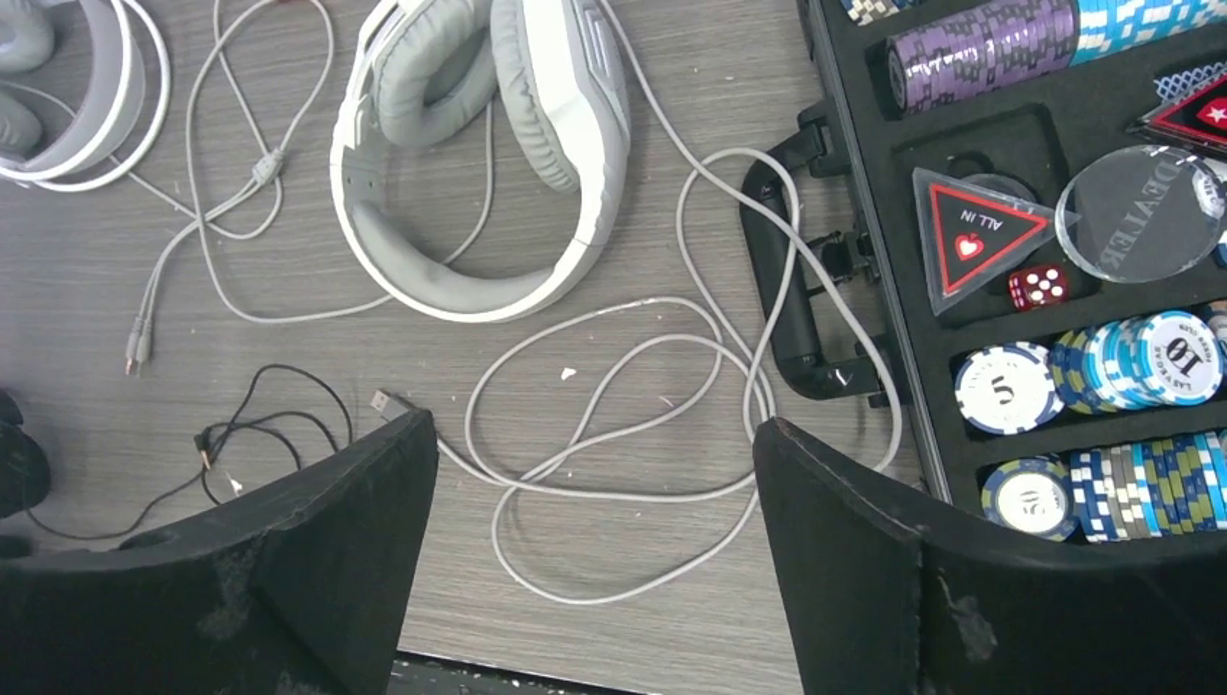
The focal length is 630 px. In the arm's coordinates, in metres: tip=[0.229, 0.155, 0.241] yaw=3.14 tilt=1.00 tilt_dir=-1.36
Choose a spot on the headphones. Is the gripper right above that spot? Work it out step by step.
Headphones: at (444, 49)
Spot straight below the gripper: (722, 418)
Error right in the image ~ -0.135 m
Error up in the image ~ 0.202 m
Image right, in the arm's axes = (cos(yaw), sin(yaw)) = (cos(3.14), sin(3.14)) = (-1.000, 0.002)
Image up, in the arm's axes = (-sin(yaw), cos(yaw)) = (-0.002, -1.000)
Move = error right * image right + error up * image up = -0.135 * (-1.000, 0.002) + 0.202 * (-0.002, -1.000) = (0.135, -0.202) m
Goal = tip + move = (0.229, 0.155) + (0.135, -0.202) = (0.364, -0.047) m
Length of the move = sqrt(0.135**2 + (-0.202)**2) = 0.243 m
Lined up (within 0.02 m)? 0.243 >= 0.02, so no
